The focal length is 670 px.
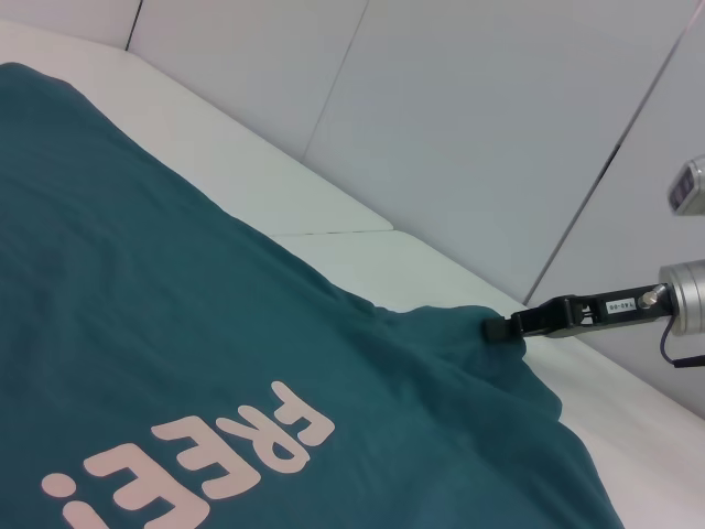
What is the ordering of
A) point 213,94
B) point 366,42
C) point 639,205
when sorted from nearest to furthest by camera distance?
1. point 639,205
2. point 366,42
3. point 213,94

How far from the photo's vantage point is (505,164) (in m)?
0.816

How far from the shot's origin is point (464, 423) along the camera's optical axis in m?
0.443

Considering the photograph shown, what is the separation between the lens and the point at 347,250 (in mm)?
707

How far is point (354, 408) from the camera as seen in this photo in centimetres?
42.2

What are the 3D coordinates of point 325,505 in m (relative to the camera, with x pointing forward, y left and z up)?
(0.328, 0.010, -0.115)

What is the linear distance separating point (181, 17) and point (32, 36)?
0.231m

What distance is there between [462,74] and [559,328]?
0.418m

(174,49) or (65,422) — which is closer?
(65,422)

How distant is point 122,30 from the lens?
1.081 metres

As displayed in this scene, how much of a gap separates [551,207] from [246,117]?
47.4 cm

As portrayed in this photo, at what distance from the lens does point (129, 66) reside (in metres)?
1.016

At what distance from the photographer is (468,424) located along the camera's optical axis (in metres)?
0.443

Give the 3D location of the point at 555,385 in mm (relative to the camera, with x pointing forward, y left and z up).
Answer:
(626, -195, -108)

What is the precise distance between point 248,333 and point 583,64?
20.95 inches

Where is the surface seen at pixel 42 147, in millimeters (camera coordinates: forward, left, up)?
(569, 254, 102)

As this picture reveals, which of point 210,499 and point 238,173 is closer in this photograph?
point 210,499

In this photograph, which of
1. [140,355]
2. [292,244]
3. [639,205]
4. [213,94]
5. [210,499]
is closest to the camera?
[210,499]

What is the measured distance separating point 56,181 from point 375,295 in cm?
28.5

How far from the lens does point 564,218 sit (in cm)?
78.7

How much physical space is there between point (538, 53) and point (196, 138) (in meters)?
0.418

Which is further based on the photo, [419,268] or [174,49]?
[174,49]

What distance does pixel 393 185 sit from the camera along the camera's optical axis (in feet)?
2.938
